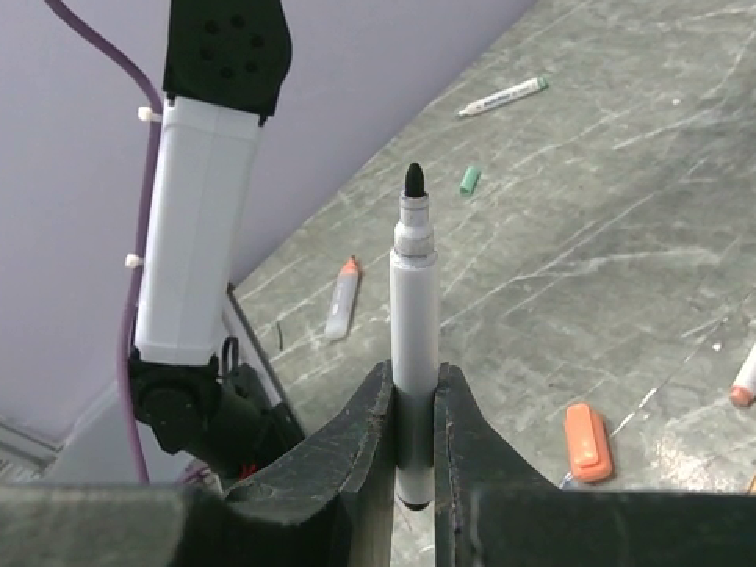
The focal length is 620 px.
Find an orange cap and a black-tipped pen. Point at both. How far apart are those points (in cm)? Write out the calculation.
Orange cap: pixel (584, 442), depth ≈ 36.8 cm
Black-tipped pen: pixel (412, 307), depth ≈ 11.4 cm
Difference in the image plane ≈ 12.3 cm
Depth difference = 36.8 - 11.4 = 25.4 cm
Straight-line distance = √(difference in the image plane² + depth difference²) = √(12.3² + 25.4²) = 28.2 cm
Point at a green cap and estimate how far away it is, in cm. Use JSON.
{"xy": [470, 179], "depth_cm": 61.9}
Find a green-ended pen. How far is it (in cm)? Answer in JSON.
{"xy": [500, 94], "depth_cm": 67.7}
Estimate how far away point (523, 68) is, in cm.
70.5
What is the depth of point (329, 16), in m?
0.710
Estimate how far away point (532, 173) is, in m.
0.579
